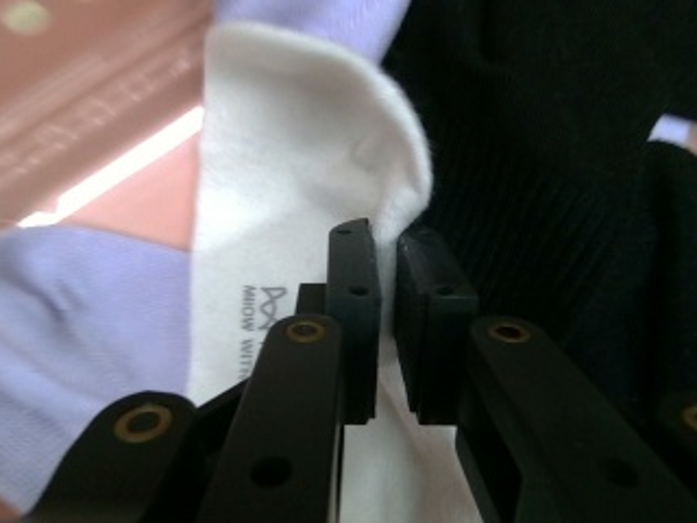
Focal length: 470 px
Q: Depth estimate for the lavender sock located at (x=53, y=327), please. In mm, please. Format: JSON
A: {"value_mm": 111}
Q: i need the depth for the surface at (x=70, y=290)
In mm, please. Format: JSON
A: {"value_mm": 116}
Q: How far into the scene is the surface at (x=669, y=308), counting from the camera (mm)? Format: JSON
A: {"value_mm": 112}
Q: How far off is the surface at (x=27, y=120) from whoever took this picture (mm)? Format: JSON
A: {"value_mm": 119}
